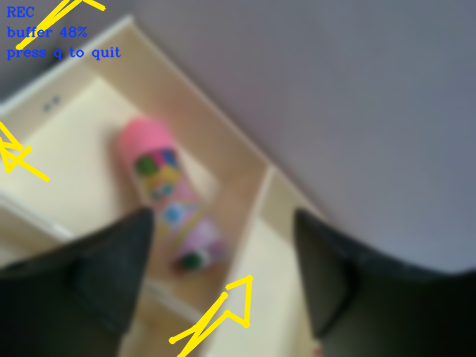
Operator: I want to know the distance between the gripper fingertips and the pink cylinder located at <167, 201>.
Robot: 69 millimeters.
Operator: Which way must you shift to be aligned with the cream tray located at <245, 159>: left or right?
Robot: Right.
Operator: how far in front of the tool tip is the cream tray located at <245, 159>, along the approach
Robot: 111 millimeters.
